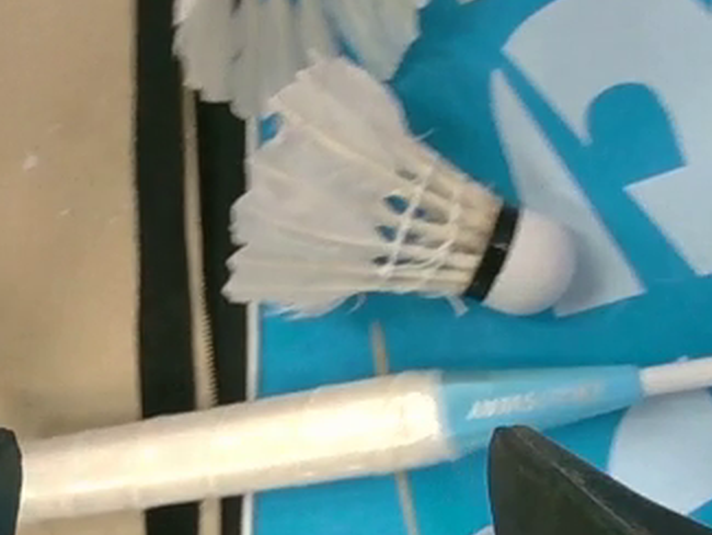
**Using depth, how far is the surface at (90, 498) from the surface at (695, 406)?**
Approx. 16.8 cm

**how far away is the surface at (474, 143) from the surface at (386, 128)**
Approx. 4.0 cm

**Say the depth of the surface at (695, 406).**
Approx. 24.4 cm

